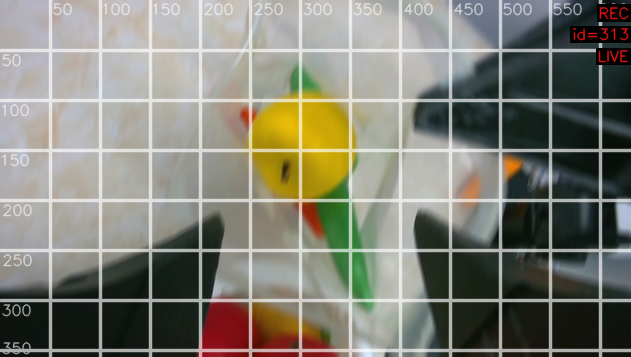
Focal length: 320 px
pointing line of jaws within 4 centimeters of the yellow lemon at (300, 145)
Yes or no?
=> yes
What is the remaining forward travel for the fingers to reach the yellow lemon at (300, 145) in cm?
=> 6.3 centimeters
